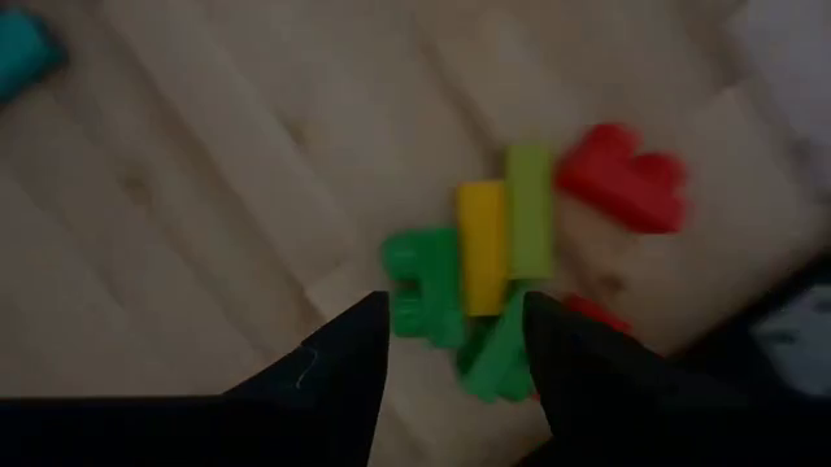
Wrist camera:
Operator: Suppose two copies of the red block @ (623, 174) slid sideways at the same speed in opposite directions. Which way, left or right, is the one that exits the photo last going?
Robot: left
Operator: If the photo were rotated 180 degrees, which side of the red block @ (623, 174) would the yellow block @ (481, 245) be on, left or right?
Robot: right
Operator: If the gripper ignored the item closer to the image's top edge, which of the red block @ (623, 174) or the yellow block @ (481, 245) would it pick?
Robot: the yellow block
